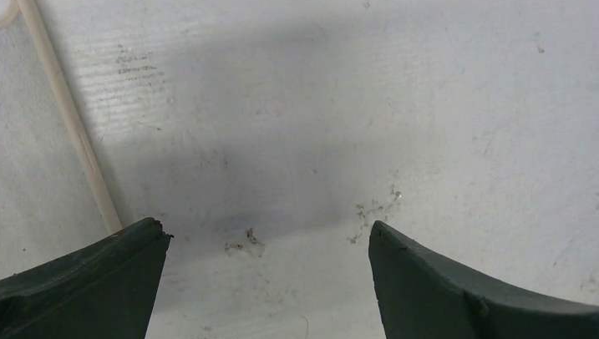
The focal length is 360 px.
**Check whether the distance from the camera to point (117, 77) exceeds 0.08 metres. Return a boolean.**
True

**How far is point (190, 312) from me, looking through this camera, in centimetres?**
17.8 centimetres.

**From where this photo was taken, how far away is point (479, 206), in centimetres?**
21.4 centimetres.

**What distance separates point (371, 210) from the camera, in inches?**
7.7 inches.

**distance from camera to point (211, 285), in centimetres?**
17.8 centimetres.

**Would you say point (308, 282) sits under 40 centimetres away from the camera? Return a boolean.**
True

